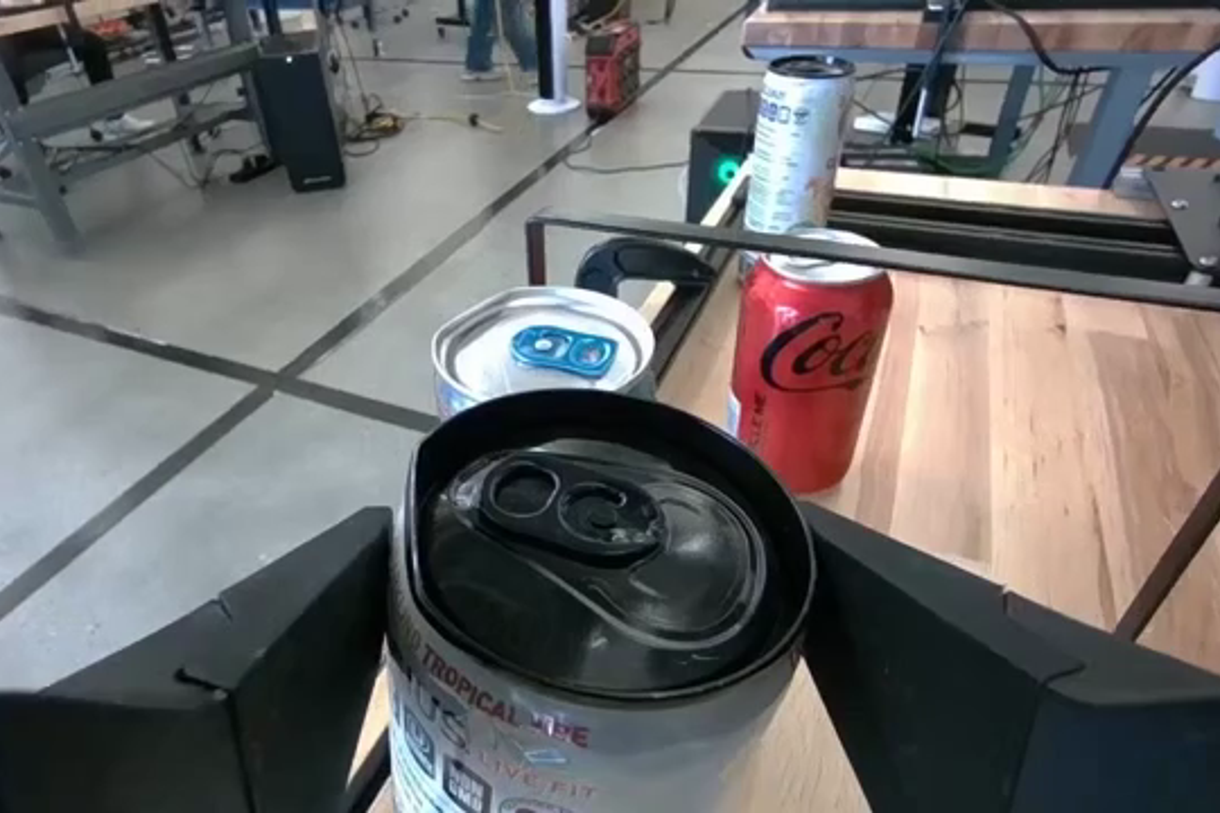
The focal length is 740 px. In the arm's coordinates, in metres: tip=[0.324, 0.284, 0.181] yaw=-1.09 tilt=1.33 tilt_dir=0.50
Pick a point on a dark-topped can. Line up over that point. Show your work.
Dark-topped can: pixel (602, 592)
Going straight down, the gripper lands at: (592, 541)
Error right in the picture: about 0.000 m
Error up in the picture: about -0.017 m
Picture right, in the arm's axes = (cos(yaw), sin(yaw)) = (cos(-1.09), sin(-1.09)) = (0.462, -0.887)
Picture up, in the arm's axes = (-sin(yaw), cos(yaw)) = (0.887, 0.462)
Move = error right * picture right + error up * picture up = 0.000 * (0.462, -0.887) + (-0.017) * (0.887, 0.462) = (-0.015, -0.008) m
New position = tip + move = (0.324, 0.284) + (-0.015, -0.008) = (0.309, 0.276) m
Distance to move = sqrt((-0.015)^2 + (-0.008)^2) = 0.017 m
Already lined up (within 0.02 m)? 0.017 < 0.02, so yes
